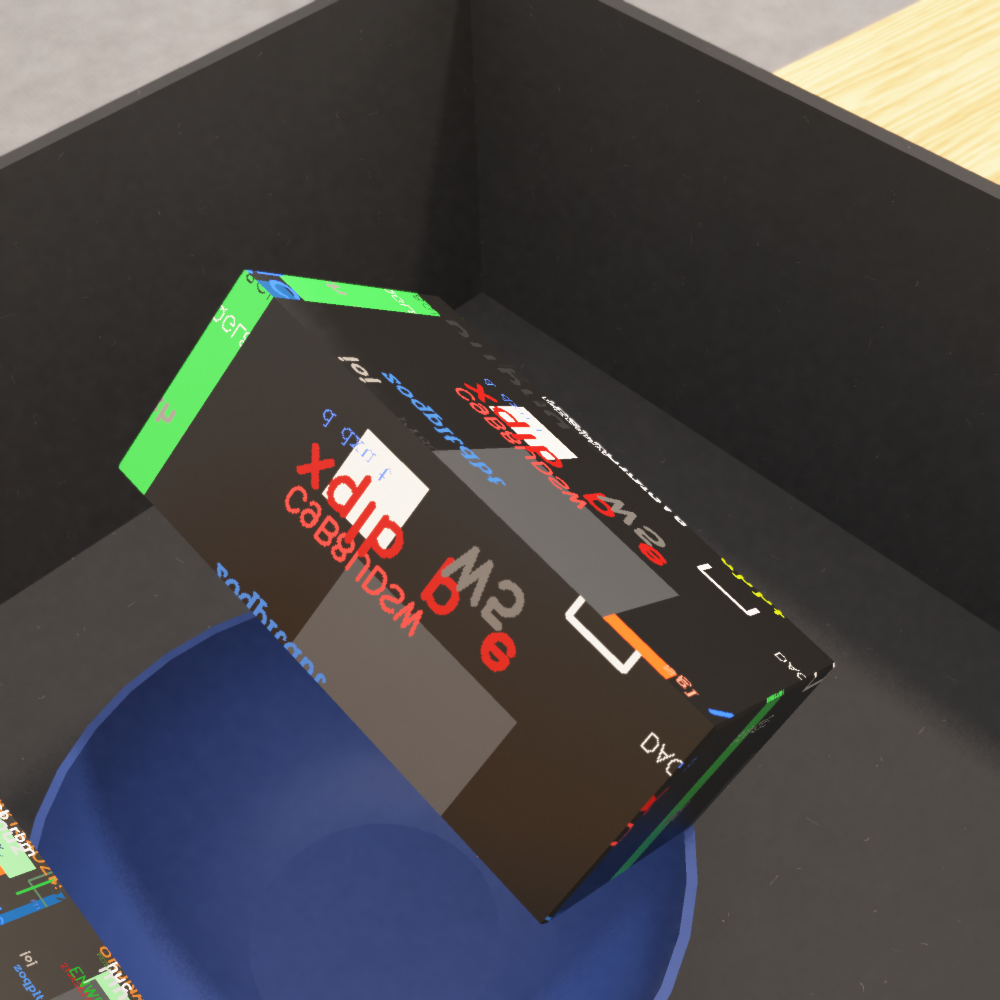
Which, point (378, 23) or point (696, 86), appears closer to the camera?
point (696, 86)

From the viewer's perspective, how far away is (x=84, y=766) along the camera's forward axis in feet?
1.511

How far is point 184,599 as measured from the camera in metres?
0.567

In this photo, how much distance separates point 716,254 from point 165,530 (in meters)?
0.232

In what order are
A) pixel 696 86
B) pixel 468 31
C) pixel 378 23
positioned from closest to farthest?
pixel 696 86 < pixel 378 23 < pixel 468 31

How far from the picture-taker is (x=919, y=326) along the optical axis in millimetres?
497

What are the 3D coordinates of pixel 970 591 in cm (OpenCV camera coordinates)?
(16.8, 3.3, 54.9)

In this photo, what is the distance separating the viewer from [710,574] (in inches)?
16.18

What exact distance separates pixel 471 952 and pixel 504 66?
1.056 ft

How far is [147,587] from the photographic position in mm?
572

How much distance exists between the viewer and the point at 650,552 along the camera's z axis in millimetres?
396

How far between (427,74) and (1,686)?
27.3 cm

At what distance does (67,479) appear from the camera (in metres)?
0.558

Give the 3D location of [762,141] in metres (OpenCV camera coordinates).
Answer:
(0.086, -0.117, 0.504)

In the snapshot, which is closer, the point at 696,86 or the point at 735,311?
the point at 696,86

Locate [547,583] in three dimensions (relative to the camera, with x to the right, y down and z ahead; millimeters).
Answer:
(11, 19, 347)

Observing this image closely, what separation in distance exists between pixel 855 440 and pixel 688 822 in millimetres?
184

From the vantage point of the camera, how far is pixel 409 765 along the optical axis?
1.201 feet

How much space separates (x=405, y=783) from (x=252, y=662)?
0.210ft

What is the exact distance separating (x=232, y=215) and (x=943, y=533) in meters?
0.275

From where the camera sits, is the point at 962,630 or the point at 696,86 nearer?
the point at 696,86

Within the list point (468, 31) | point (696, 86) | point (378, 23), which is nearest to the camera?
point (696, 86)

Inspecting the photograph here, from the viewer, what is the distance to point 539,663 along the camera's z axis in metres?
0.349
